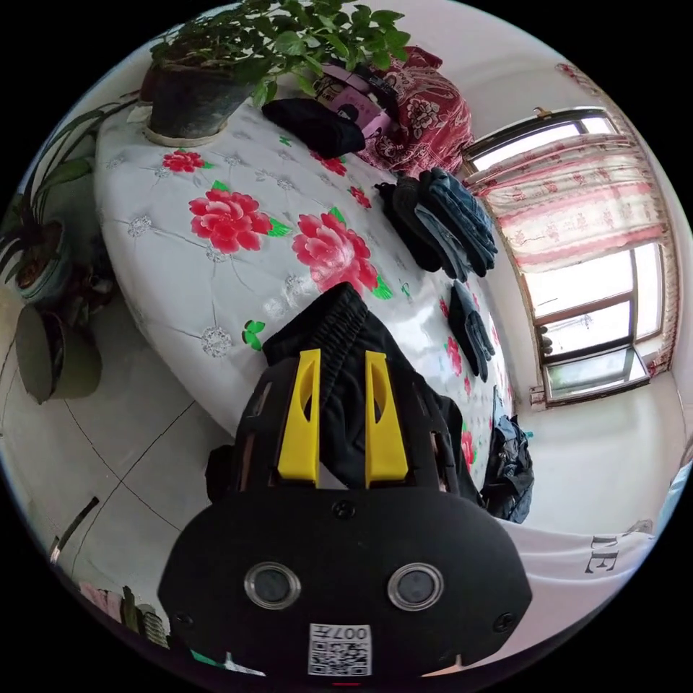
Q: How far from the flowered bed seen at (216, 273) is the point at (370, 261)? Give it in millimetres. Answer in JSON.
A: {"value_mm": 363}
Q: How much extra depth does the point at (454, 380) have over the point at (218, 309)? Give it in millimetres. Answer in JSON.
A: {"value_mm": 494}
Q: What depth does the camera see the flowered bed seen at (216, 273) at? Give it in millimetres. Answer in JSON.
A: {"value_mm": 229}
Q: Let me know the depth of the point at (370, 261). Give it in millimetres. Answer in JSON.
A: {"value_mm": 481}
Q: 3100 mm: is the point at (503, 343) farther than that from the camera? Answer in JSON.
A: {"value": false}
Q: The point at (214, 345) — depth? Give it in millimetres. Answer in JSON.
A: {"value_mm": 215}
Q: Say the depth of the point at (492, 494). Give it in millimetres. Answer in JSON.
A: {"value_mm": 783}
